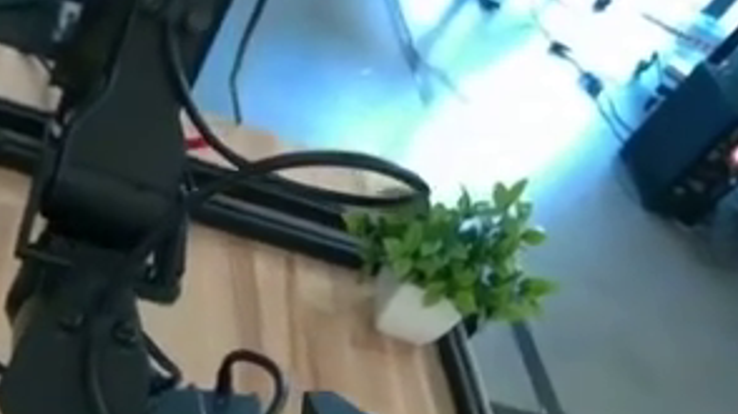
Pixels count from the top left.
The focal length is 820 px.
- What's the range from the camera to point (611,382)? Reply in plain English.
- Its depth is about 257 centimetres.
- How far off is point (706,199) from whoever took this picture? Reply in plain English.
- 372 centimetres or so.
- Between point (729,209) and point (99,382), which is at greater depth? Reply in plain English.
- Point (729,209) is further.
- Please determine how far apart point (611,382) and point (99,382) are. Reply in plain English.
- Somewhere around 243 centimetres.
- Is the distance from the camera to point (181,26) greater than the distance to point (463,407)?
- No.
- please estimate depth for point (312,329)
Reply in plain English.
- I'd estimate 71 centimetres.
